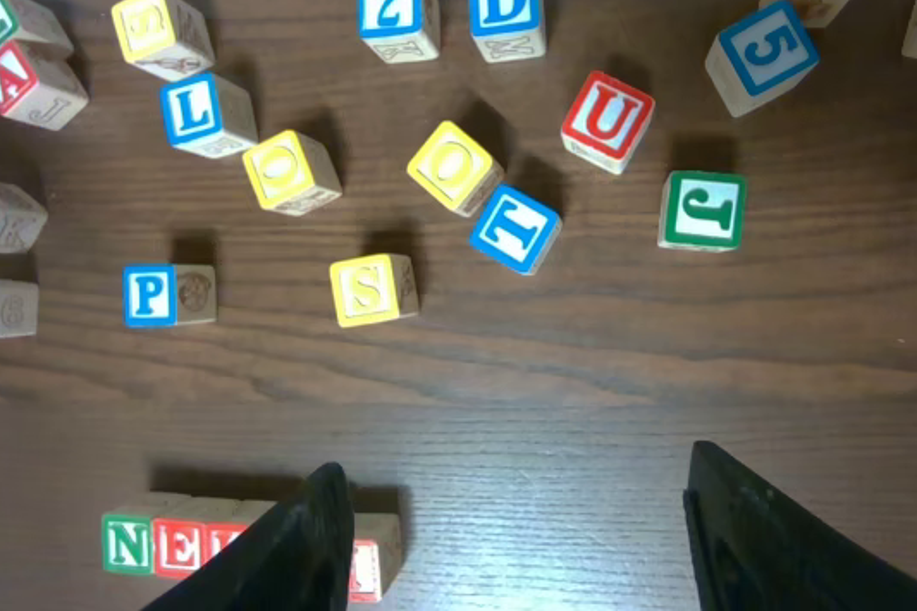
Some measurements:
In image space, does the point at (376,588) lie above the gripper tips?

no

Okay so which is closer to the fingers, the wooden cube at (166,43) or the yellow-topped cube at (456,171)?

the yellow-topped cube

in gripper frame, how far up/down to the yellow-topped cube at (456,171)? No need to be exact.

2 centimetres up

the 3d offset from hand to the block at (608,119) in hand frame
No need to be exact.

4 centimetres to the right, 4 centimetres up and 17 centimetres forward

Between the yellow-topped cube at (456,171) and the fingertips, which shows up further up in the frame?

the yellow-topped cube at (456,171)

